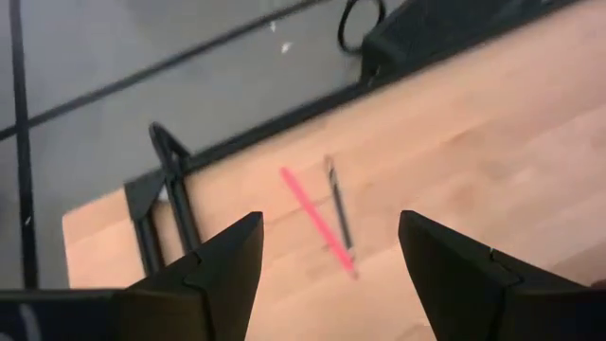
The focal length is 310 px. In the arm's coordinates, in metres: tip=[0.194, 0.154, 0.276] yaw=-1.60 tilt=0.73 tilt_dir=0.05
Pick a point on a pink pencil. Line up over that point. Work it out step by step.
Pink pencil: pixel (339, 251)
Where the gripper would land: (331, 276)
Offset right in the image ≈ 0.011 m
Offset up in the image ≈ 0.030 m
Image right, in the arm's axes = (cos(yaw), sin(yaw)) = (cos(-1.60), sin(-1.60)) = (-0.029, -1.000)
Image up, in the arm's axes = (-sin(yaw), cos(yaw)) = (1.000, -0.029)
Move = offset right × image right + offset up × image up = 0.011 × (-0.029, -1.000) + 0.030 × (1.000, -0.029) = (0.030, -0.012) m
Goal = tip + move = (0.194, 0.154) + (0.030, -0.012) = (0.224, 0.142) m
Length of the move = √(0.030² + (-0.012)²) = 0.032 m
Lined up to begin with (within 0.02 m)? 0.032 ≥ 0.02, so no
